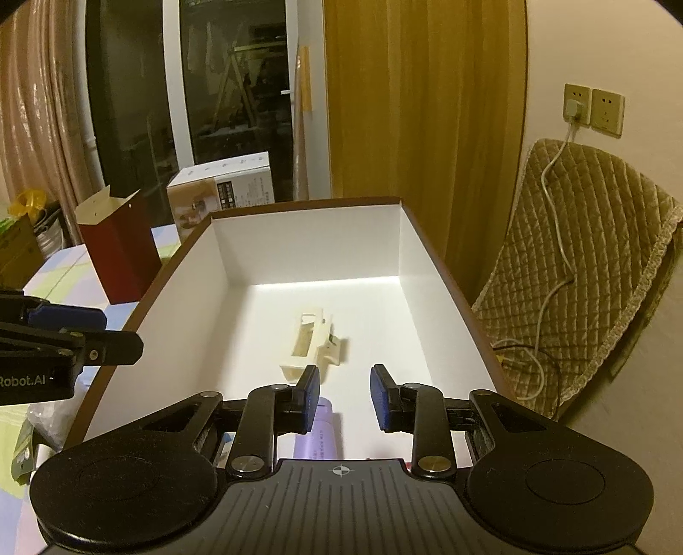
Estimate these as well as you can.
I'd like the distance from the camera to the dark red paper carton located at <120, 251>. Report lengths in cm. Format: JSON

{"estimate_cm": 37.5}

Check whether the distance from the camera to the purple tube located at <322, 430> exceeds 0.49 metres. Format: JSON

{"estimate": false}

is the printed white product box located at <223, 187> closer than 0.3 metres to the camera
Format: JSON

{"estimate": false}

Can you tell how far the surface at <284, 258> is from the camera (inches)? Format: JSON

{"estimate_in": 16.3}

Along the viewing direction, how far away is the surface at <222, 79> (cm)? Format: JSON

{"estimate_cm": 139.6}

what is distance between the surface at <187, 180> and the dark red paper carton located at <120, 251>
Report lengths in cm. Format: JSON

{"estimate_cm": 17.4}

